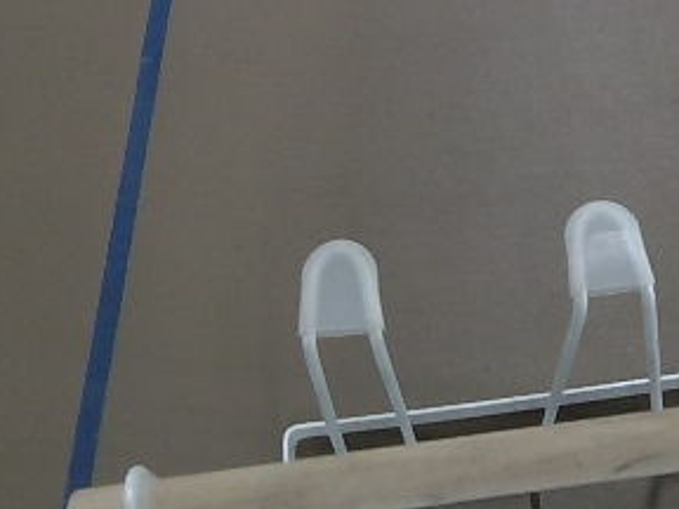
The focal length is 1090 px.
> Let me know the depth of the surface at [3, 215]. I need it in millimetres. Leave out the unit.
491
> How far into the scene is the surface at [246, 437], counting from the camera? I need it in millimetres. Leave out the unit.
428
> Please determine how far apart the surface at [97, 387] and the surface at [159, 17] are. I need it in millimetres. Leave out the unit.
179
